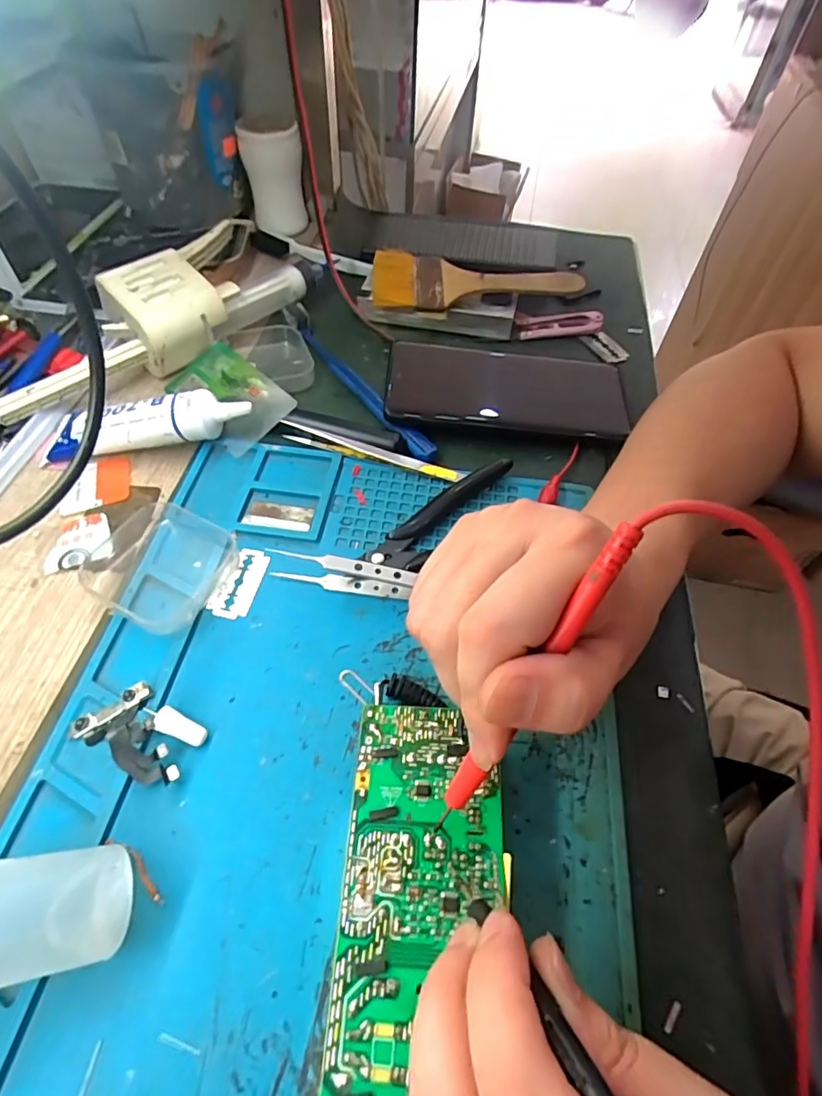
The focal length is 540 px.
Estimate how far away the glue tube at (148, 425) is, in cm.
33.0
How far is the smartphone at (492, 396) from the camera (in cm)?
36.8
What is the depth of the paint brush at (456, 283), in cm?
42.0
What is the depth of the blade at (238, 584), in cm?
28.8
